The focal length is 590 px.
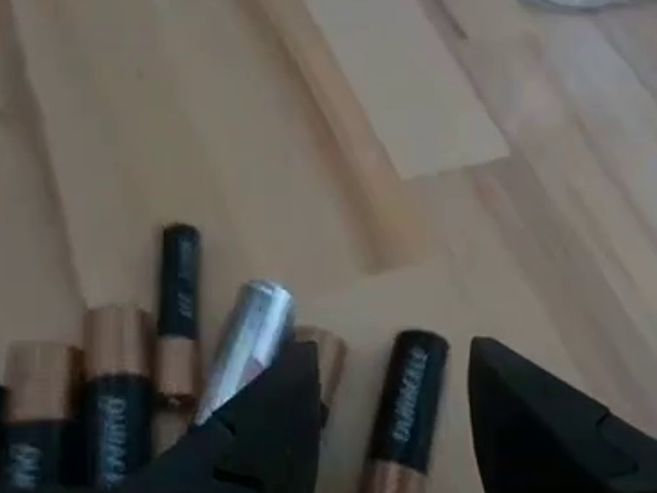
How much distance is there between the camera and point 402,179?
0.572ft

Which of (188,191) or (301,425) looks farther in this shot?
(188,191)

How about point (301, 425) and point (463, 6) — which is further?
point (463, 6)

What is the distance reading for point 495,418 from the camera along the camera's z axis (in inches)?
3.37

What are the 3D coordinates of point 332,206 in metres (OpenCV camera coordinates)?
(0.001, -0.011, 0.165)

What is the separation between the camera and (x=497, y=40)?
21.5 centimetres

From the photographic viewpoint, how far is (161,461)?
6.4cm

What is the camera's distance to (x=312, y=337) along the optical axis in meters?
0.135

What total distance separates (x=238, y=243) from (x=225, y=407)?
0.261 feet

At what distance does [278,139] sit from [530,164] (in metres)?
0.080

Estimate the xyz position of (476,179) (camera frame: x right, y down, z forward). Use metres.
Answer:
(0.045, -0.020, 0.180)

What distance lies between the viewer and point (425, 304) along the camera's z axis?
154 millimetres

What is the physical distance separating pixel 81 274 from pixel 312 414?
79 mm

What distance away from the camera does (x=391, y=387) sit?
13.3 cm

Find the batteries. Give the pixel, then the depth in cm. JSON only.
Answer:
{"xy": [135, 394], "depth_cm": 11.8}

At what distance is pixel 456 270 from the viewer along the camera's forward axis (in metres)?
0.161

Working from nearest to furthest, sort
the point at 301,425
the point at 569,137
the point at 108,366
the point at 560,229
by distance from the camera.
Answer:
the point at 301,425
the point at 108,366
the point at 560,229
the point at 569,137

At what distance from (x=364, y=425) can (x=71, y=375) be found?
0.213 ft
